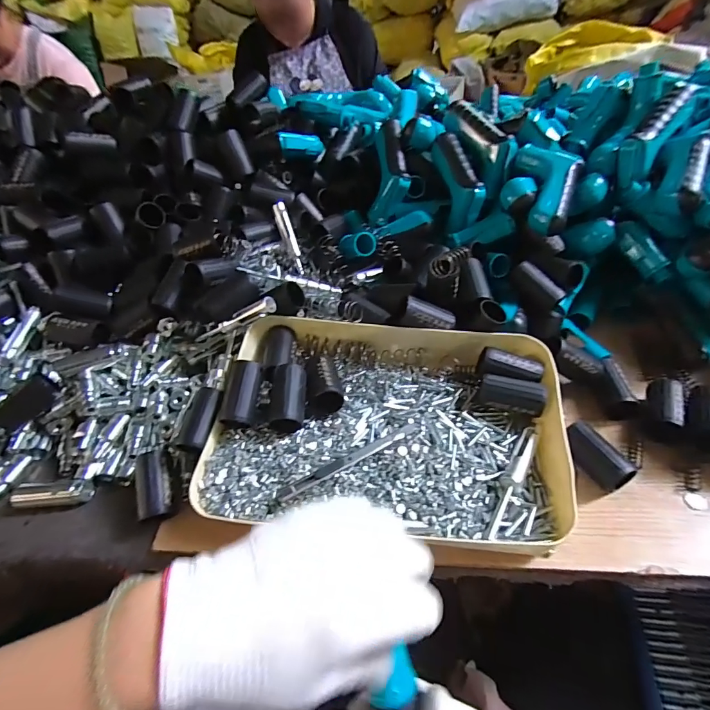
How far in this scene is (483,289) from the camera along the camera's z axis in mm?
444

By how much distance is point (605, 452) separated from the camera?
1.191 ft

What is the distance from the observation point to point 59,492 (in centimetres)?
40.7

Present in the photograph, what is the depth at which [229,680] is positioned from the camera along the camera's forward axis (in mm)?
179

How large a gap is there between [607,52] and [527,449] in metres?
1.435

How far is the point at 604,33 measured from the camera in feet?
4.563

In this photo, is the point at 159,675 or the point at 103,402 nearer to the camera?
the point at 159,675

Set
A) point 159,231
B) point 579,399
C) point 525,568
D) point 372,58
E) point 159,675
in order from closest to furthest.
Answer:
1. point 159,675
2. point 525,568
3. point 579,399
4. point 159,231
5. point 372,58

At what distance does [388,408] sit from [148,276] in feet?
1.065

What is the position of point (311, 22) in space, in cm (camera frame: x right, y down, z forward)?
(-13.9, -106.9, 128.4)

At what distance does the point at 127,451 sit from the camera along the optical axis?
0.429 metres

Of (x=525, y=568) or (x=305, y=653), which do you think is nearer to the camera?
(x=305, y=653)

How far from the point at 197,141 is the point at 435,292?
419mm

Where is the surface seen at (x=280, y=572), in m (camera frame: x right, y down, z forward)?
(-0.038, 0.112, 0.205)

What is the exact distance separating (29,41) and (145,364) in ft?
4.644

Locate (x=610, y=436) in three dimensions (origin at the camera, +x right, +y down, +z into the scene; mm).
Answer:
(264, 85, 412)

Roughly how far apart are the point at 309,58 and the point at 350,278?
1195 mm

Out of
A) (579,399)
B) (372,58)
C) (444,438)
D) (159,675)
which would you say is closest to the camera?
(159,675)

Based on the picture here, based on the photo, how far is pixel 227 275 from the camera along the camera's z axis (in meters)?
0.459

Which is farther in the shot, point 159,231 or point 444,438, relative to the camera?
point 159,231

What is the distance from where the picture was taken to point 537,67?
1355 mm

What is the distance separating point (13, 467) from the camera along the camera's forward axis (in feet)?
1.445

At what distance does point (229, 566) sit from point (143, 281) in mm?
381
